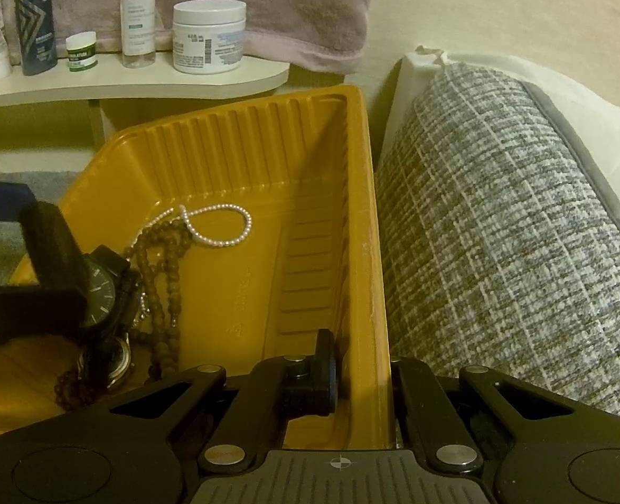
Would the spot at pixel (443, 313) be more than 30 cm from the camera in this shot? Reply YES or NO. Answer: NO.
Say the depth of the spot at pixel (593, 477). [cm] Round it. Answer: Roughly 4 cm.
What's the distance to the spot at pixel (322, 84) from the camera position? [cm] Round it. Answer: Roughly 37 cm.
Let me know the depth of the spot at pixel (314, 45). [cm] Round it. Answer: Roughly 33 cm.
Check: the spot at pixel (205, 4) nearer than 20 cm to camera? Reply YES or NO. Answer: NO.
